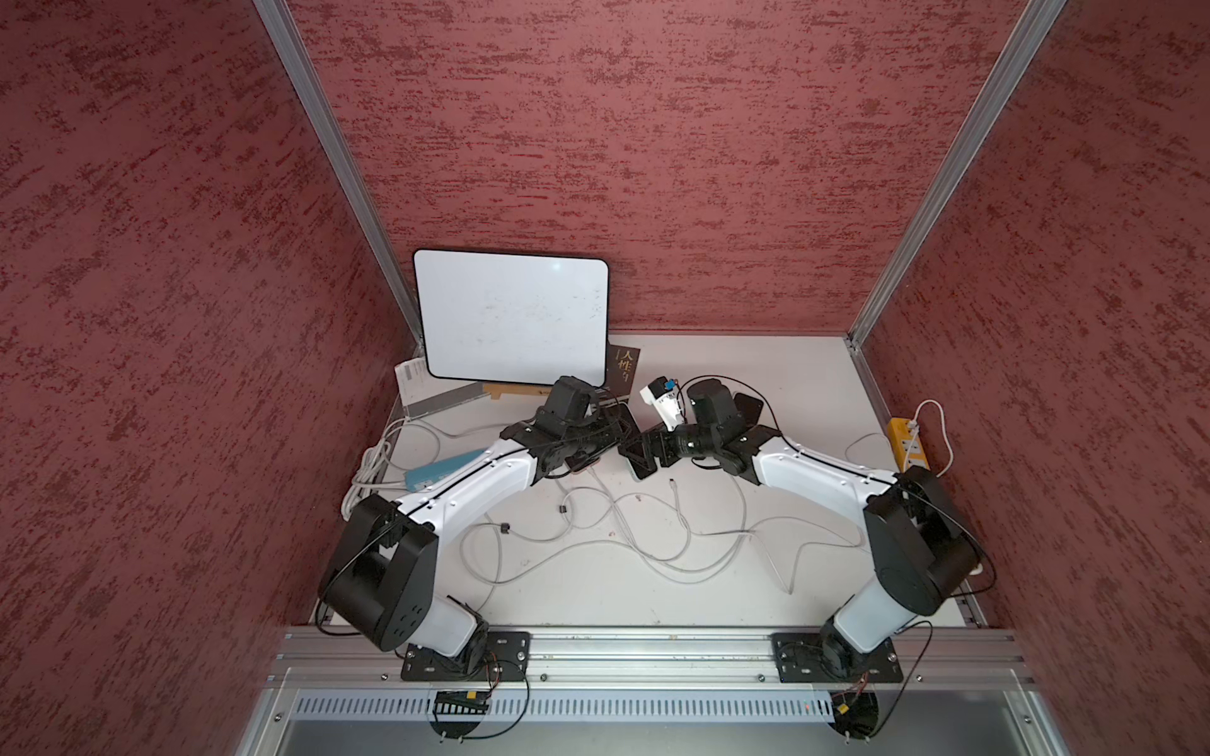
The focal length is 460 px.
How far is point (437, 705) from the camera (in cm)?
73.5
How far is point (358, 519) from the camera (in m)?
0.450
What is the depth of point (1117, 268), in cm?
62.1
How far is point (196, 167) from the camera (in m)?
0.603
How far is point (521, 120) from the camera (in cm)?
84.7
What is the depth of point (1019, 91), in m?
0.777
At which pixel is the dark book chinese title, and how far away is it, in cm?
(622, 360), 116.0 cm
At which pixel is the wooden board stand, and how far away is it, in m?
(496, 390), 1.088 m
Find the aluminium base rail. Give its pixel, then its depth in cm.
(702, 661), 76.5 cm
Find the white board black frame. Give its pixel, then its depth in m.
(486, 316), 1.007 m
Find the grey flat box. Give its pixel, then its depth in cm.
(423, 396), 108.6 cm
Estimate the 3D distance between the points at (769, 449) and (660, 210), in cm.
59.6
